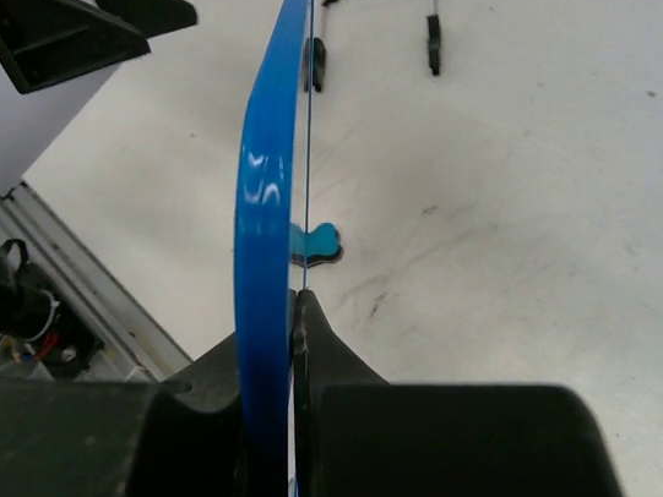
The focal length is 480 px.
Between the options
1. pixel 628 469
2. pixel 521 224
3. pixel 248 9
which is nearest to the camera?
pixel 628 469

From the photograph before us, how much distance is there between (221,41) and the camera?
2.353 ft

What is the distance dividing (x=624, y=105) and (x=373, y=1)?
13.54 inches

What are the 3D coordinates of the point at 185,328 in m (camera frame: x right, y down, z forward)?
(-0.163, 0.089, 0.529)

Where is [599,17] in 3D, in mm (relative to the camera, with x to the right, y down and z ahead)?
(287, -247, 518)

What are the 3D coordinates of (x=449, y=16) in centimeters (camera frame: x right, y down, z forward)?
(14.4, -28.4, 58.8)

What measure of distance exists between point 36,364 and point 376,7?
630mm

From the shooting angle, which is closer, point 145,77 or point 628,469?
point 628,469

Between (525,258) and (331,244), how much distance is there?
0.599 feet

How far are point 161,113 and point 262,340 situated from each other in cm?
70.3

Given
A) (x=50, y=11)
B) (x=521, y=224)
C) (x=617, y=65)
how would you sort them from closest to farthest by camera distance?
(x=50, y=11) < (x=521, y=224) < (x=617, y=65)

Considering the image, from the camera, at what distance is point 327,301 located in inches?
19.16

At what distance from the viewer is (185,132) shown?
0.661m

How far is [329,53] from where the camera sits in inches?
24.76

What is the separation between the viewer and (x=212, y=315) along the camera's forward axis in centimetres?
52.5

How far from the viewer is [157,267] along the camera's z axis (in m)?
0.578

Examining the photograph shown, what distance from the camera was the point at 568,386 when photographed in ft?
1.278

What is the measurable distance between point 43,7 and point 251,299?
0.292 m

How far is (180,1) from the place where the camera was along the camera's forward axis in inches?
13.76

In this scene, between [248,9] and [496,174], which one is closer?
[496,174]

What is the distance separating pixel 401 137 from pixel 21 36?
0.372 metres

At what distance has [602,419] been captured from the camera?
0.374 meters

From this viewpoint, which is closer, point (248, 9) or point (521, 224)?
point (521, 224)
